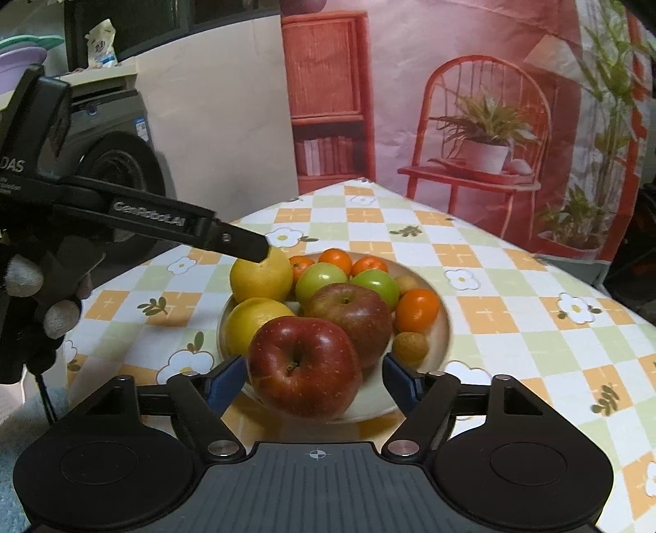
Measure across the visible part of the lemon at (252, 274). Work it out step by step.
Physical span ~ 5.5 cm
Edge pixels: (229, 275), (293, 273)
Span in pixels = sqrt((293 - 229)**2 + (275 - 273)**2) = 64 px
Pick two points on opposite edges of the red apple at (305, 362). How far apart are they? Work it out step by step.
Physical span ~ 5.5 cm
Edge pixels: (297, 418), (313, 318)
Span in pixels = sqrt((313 - 297)**2 + (418 - 318)**2) = 101 px
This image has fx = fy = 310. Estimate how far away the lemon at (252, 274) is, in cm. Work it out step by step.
Distance from the camera = focal length * physical span / span in pixels = 310 * 5.5 / 64 = 26.6 cm
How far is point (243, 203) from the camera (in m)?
1.185
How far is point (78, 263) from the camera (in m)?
0.139
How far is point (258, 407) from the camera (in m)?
0.213
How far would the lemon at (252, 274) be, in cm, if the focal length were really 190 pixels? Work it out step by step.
Distance from the camera = focal length * physical span / span in pixels = 190 * 5.5 / 64 = 16.3 cm
